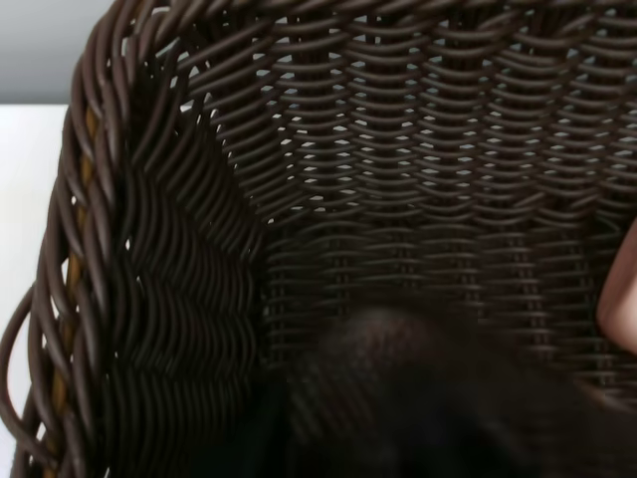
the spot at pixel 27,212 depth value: 20 centimeters
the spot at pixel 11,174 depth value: 20 centimeters
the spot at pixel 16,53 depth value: 23 centimeters
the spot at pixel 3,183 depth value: 20 centimeters
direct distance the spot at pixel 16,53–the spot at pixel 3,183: 6 centimeters
